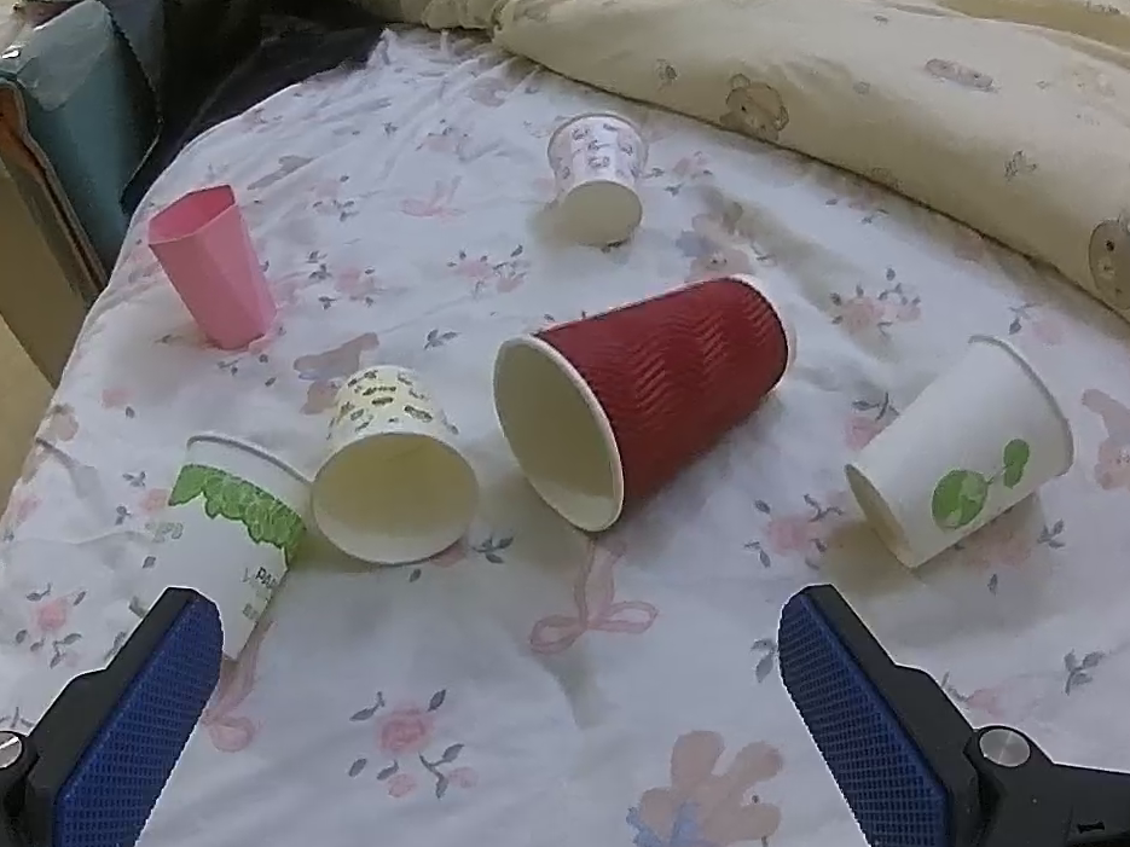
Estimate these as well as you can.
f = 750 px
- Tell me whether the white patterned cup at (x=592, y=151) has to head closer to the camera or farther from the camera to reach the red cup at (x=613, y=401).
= closer
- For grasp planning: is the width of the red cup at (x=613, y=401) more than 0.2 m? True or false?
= False
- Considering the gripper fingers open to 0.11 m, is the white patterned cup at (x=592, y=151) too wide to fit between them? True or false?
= False
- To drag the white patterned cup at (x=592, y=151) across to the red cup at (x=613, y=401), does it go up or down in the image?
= down
